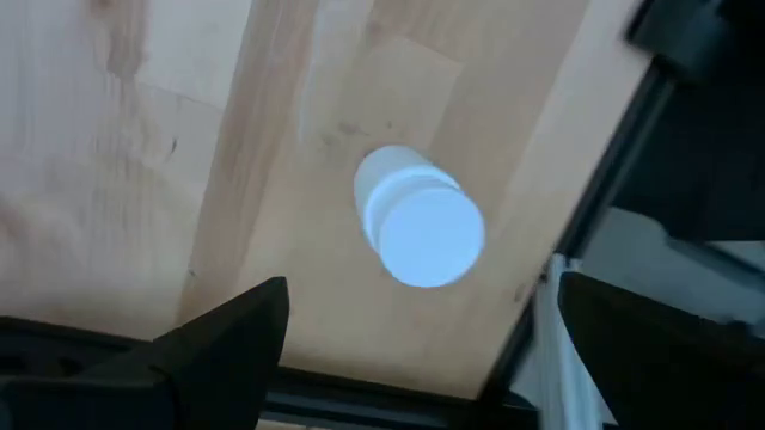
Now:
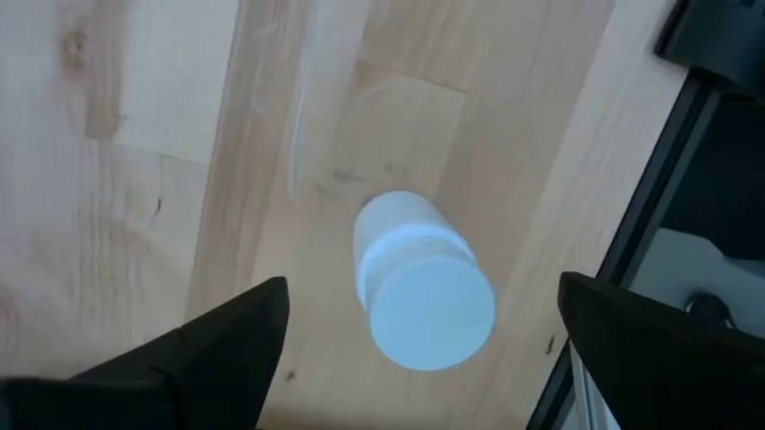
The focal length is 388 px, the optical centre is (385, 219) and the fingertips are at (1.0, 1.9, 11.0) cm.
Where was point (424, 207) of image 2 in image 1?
[420, 158]
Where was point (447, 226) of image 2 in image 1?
[442, 172]
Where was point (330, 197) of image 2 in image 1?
[335, 149]
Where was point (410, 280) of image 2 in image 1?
[415, 207]
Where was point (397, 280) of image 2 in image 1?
[404, 208]
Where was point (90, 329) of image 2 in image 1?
[100, 259]
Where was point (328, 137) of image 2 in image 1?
[337, 92]
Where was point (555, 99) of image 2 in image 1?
[537, 73]
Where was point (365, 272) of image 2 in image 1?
[373, 205]
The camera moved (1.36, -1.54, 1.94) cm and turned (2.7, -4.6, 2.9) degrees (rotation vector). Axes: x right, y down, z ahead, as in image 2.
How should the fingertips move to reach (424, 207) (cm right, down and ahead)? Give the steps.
In image 1: (420, 158)
Lens distortion: small
Corrected for the turn = (420, 158) rotated by (-2.7, 4.6, -2.9) degrees = (449, 174)
Shift in y = 174 − 207 = -33 px
Pixels from centre = 174 − 219 = -45 px
Depth = (focal length × move down − pixels from centre × move ahead) / shift = (388 × (-1.54) − (-45) × 1.94) / (-33) = (-597.52 − (-87.3)) / (-33) = -510.22 / (-33) = 15.5 cm
Right of the camera = (x − centre x) × depth / focal length = (424 − 385) × 15.5 / 388 = 1.6 cm
Down from the camera = (y − centre y) × depth / focal length = (207 − 219) × 15.5 / 388 = -0.5 cm
From the fingertips = (right, down, depth) − fingertips = (1.6, -0.5, 15.5) − (1.0, 1.9, 11.0) = (0.6, -2.4, 4.5) cm
Between the fingers? no
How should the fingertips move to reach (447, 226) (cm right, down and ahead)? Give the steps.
In image 1: (442, 172)
Lens distortion: small
Corrected for the turn = (442, 172) rotated by (-2.7, 4.6, -2.9) degrees = (472, 186)
Shift in y = 186 − 226 = -40 px
Pixels from centre = 186 − 219 = -33 px
Depth = (focal length × move down − pixels from centre × move ahead) / shift = (388 × (-1.54) − (-33) × 1.94) / (-40) = (-597.52 − (-64.02)) / (-40) = -533.5 / (-40) = 13.3 cm
Right of the camera = (x − centre x) × depth / focal length = (447 − 385) × 13.3 / 388 = 2.1 cm
Down from the camera = (y − centre y) × depth / focal length = (226 − 219) × 13.3 / 388 = 0.2 cm
From the fingertips = (right, down, depth) − fingertips = (2.1, 0.2, 13.3) − (1.0, 1.9, 11.0) = (1.1, -1.7, 2.3) cm
Between the fingers? no
